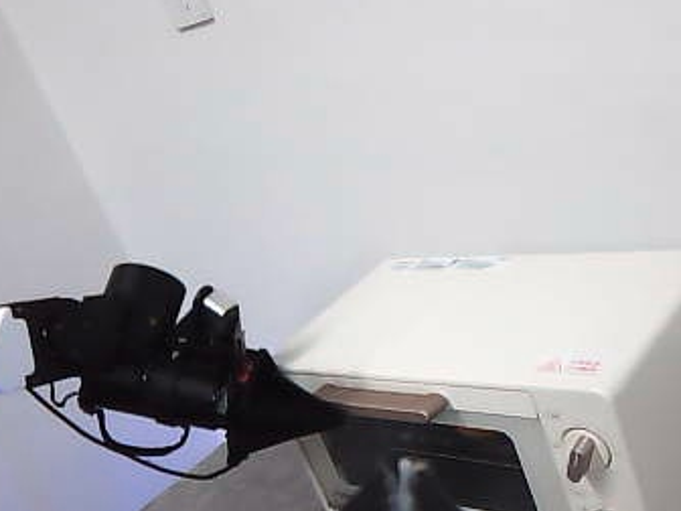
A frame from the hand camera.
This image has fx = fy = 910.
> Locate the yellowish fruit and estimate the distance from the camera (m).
yellowish fruit not found
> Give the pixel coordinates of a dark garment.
not in frame
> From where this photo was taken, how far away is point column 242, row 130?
1.37 meters
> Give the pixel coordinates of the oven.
column 525, row 396
